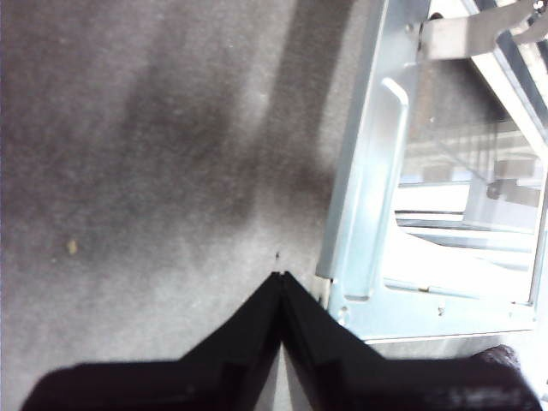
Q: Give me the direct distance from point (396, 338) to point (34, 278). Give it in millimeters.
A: I get 120 millimeters.
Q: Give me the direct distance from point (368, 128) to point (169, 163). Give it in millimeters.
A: I get 65 millimeters.
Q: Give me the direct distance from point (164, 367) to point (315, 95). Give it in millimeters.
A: I get 141 millimeters.
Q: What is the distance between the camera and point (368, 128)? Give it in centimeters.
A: I'd say 11.8 centimeters.
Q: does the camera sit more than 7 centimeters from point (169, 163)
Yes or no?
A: yes
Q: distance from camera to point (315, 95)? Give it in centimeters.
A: Around 17.3 centimeters.
